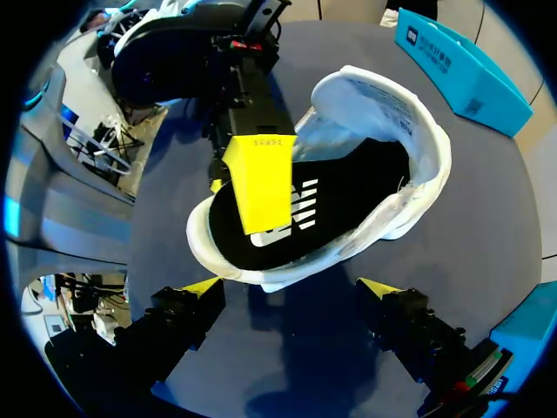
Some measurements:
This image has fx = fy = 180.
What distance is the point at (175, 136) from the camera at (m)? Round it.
About 0.29 metres
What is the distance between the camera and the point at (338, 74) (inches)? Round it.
About 3 inches
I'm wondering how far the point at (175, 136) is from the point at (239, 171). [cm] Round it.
About 33 centimetres
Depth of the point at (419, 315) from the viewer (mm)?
About 53 millimetres
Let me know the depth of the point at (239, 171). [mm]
About 73 millimetres
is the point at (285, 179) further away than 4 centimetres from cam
Yep
